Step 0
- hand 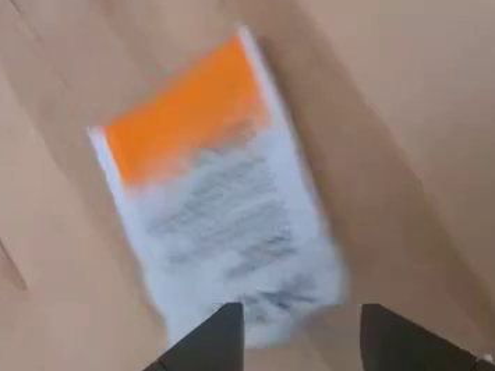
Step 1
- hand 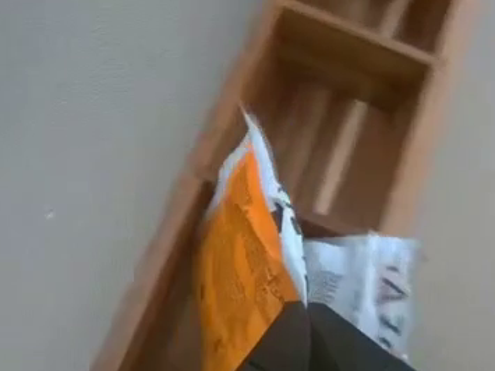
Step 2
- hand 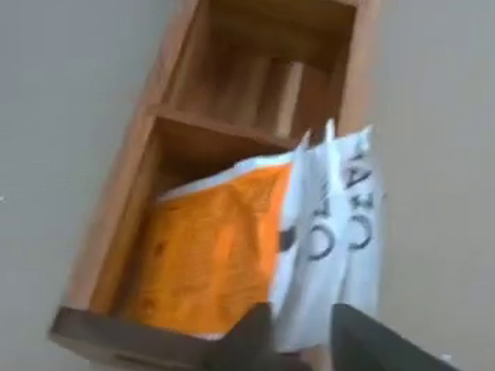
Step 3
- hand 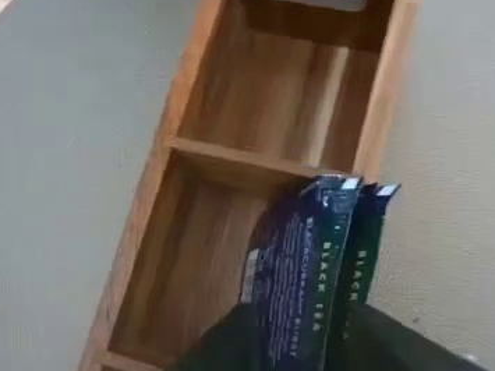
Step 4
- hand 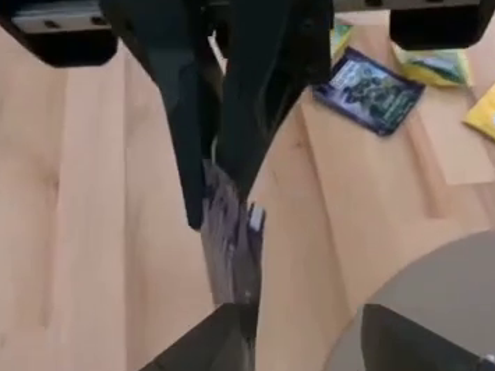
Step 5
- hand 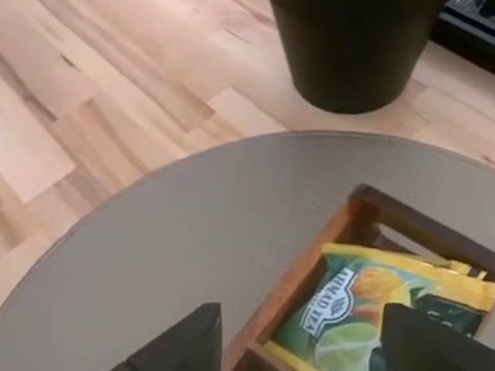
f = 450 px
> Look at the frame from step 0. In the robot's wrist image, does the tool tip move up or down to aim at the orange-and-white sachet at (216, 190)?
up
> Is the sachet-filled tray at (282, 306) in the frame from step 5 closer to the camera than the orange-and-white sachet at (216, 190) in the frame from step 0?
nope
